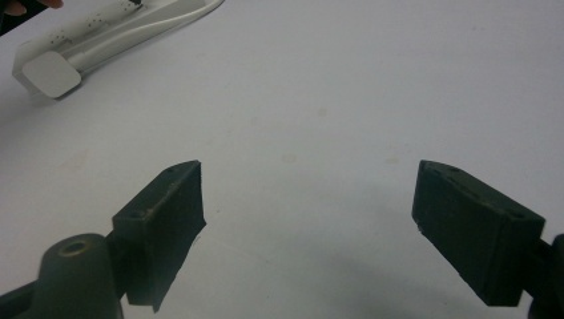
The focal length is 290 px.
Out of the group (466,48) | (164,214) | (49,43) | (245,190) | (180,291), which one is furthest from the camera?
(49,43)

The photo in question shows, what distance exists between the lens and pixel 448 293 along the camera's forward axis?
0.113 m

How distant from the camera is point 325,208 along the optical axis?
0.149 meters

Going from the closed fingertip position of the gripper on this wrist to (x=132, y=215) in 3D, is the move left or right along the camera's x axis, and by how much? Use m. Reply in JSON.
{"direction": "left", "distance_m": 0.042}

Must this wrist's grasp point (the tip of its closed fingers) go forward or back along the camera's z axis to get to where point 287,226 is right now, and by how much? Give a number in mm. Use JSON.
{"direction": "forward", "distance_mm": 35}

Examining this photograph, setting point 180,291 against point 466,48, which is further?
point 466,48

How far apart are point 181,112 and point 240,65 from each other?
0.227ft

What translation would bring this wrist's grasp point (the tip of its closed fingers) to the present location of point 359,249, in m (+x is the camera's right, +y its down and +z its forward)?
(0.027, 0.035, 0.019)

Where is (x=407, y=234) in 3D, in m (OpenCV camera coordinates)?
(0.058, 0.034, 0.131)

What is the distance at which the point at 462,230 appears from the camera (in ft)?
0.249

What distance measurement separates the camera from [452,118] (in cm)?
16.8

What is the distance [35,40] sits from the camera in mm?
332

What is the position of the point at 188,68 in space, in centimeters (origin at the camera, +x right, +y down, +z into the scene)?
(-9.0, -8.8, 27.8)

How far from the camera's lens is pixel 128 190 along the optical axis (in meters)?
0.189

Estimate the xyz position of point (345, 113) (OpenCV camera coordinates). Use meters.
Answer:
(0.042, -0.030, 0.190)

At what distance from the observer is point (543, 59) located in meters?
0.183

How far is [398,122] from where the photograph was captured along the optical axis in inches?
6.90

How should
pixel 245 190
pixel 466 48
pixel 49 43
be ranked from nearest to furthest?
pixel 245 190, pixel 466 48, pixel 49 43

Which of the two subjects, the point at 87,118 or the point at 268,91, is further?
the point at 87,118

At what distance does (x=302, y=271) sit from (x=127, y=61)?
0.308 meters

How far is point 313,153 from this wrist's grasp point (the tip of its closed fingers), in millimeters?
64

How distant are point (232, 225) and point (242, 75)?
14.4cm

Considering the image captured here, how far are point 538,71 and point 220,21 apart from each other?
11.82 inches

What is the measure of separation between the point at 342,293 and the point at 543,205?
0.317ft

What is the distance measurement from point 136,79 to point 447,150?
281 millimetres

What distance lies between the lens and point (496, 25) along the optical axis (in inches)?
8.47

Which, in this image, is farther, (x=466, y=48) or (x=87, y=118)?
(x=87, y=118)
